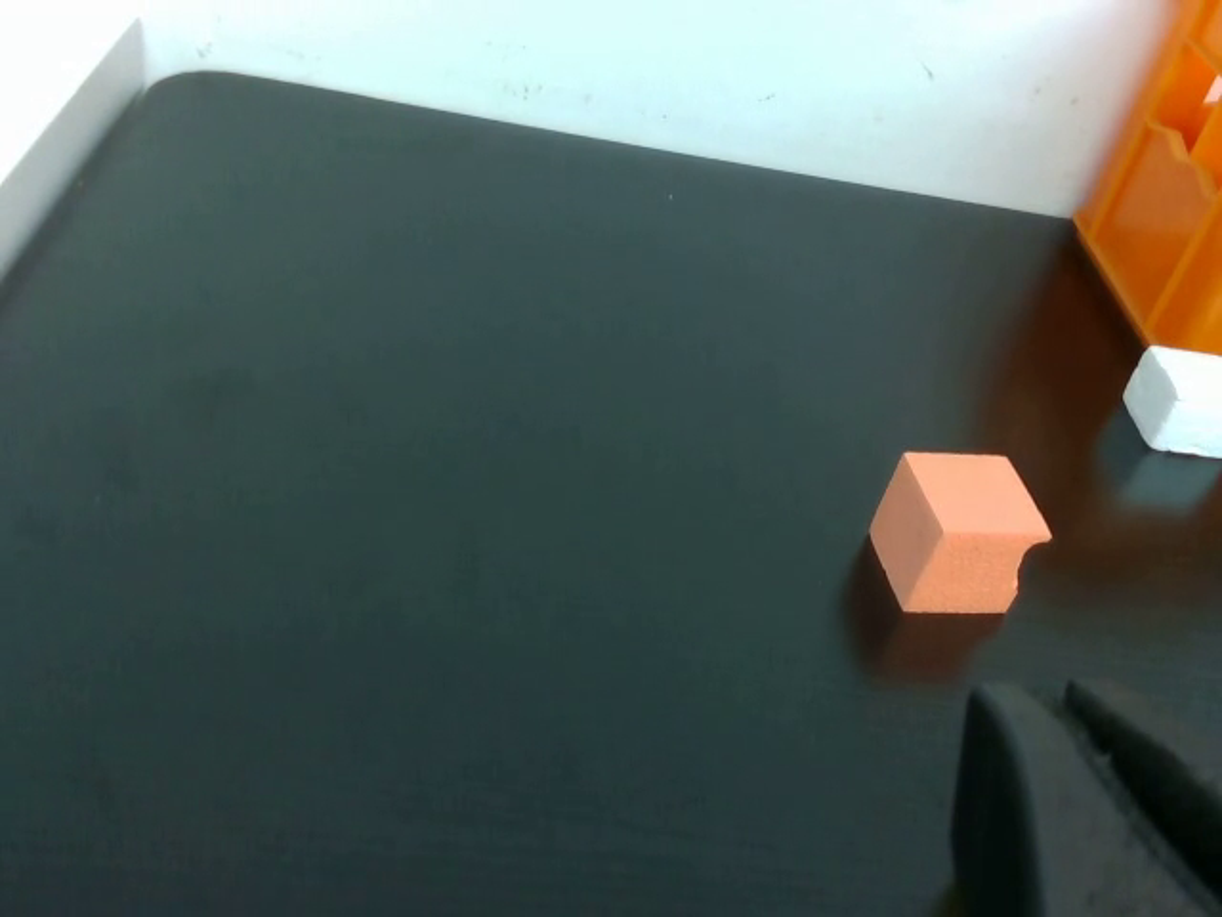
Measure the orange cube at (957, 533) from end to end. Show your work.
True size ≈ 6.0 cm
Edges: (869, 533), (1049, 533)
Size in the image = 1049 − 869 = 180 px
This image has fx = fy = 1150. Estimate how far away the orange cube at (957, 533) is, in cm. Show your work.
Depth = focal length × true size ÷ size in the image = 1150 × 6.0 ÷ 180 = 38.3 cm
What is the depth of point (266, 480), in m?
0.382
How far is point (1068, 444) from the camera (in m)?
0.475
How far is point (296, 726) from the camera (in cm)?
31.3
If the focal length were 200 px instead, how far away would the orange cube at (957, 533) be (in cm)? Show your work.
Depth = focal length × true size ÷ size in the image = 200 × 6.0 ÷ 180 = 6.7 cm
